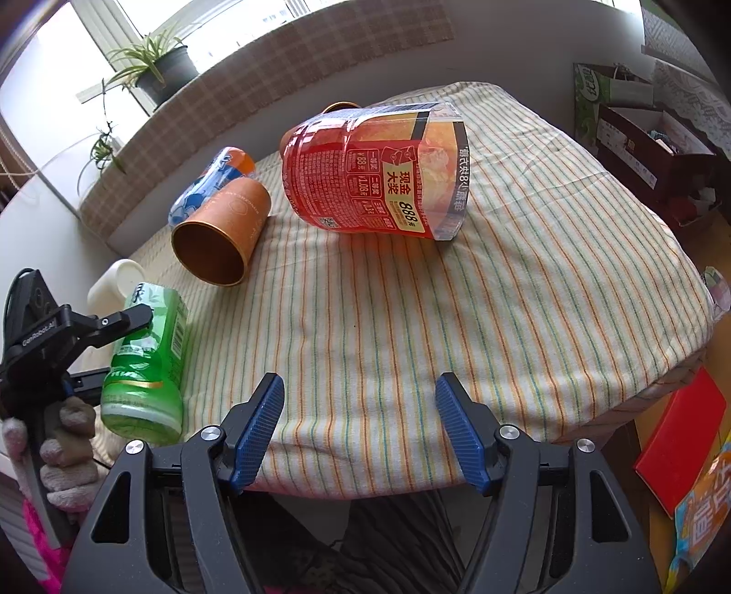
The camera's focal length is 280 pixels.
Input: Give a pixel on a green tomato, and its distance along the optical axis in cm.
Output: No green tomato in view, so I can't say.
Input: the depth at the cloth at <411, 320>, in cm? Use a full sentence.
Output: The image puts the cloth at <411, 320> at a depth of 14.3 cm.
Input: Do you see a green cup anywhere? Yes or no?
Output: Yes
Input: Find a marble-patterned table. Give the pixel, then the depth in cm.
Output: I can't find the marble-patterned table in this picture.
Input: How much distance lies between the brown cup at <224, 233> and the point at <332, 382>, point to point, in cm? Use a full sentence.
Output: A string stretched from the brown cup at <224, 233> to the point at <332, 382> would measure 12.6 cm.
